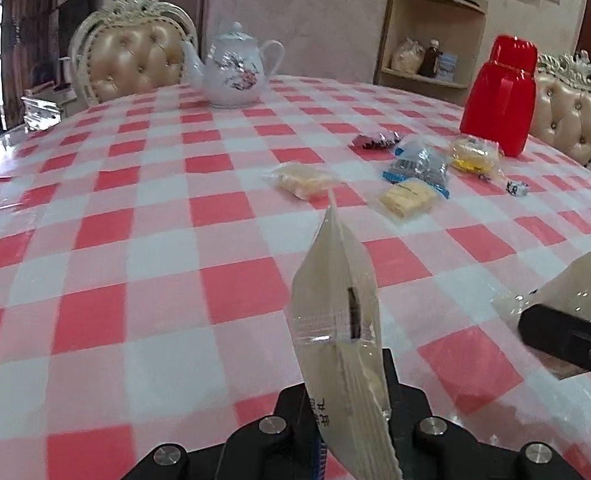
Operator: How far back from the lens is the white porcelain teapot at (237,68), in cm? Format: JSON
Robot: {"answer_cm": 59.2}
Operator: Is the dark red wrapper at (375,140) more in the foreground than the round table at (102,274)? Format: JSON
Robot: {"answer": false}
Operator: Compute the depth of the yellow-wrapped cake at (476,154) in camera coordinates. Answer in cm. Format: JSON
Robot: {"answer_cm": 42.5}
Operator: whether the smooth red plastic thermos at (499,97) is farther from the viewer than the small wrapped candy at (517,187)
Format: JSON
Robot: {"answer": true}
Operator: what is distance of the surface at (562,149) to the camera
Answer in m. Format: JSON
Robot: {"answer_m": 0.993}
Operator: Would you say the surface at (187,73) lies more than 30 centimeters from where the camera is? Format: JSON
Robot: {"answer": true}
